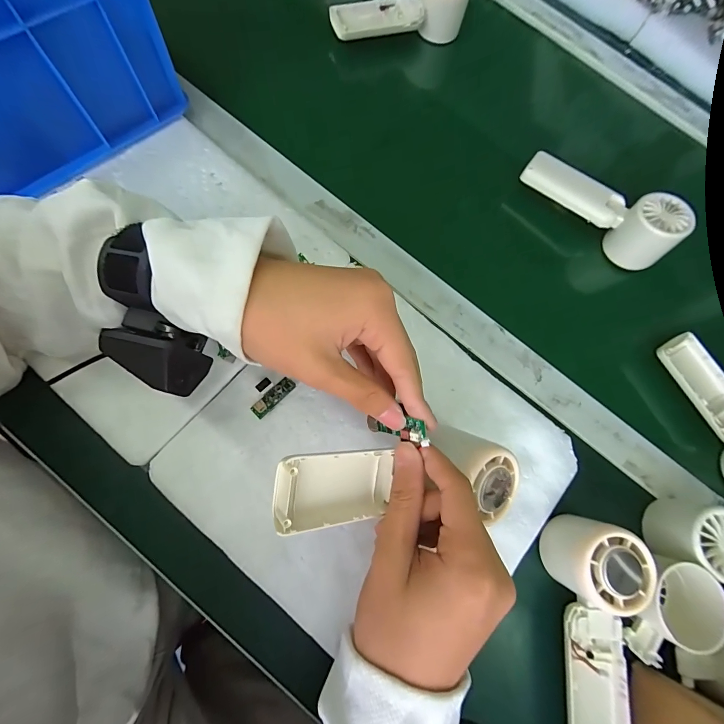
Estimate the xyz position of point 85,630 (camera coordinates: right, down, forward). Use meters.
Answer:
(-0.231, 0.224, 0.293)

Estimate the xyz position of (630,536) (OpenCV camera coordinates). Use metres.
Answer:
(0.191, 0.124, 0.250)

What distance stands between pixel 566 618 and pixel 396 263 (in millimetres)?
325

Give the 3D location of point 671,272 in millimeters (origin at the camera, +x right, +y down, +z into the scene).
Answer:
(426, -123, 483)

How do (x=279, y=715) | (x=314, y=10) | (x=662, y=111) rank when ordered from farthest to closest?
(x=314, y=10), (x=662, y=111), (x=279, y=715)

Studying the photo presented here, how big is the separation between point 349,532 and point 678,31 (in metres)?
0.711

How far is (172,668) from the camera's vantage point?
358mm

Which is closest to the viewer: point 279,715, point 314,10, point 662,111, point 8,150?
point 8,150

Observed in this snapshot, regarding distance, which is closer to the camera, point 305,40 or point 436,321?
point 436,321

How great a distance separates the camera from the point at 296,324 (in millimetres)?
173

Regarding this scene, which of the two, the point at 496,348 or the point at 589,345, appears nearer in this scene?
the point at 496,348

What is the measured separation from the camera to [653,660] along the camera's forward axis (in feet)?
0.843

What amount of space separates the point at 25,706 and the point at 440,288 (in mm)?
414

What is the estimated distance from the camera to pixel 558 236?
0.410 m

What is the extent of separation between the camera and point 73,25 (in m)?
0.247

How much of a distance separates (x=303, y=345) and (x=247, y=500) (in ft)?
0.515

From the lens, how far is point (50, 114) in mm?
280

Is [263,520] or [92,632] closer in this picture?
[263,520]

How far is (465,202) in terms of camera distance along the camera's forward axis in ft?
1.629

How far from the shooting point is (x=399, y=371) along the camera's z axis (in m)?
0.194

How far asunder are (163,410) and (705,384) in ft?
1.616

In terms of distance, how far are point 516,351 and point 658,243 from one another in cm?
17.2

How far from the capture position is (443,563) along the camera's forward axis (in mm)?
171
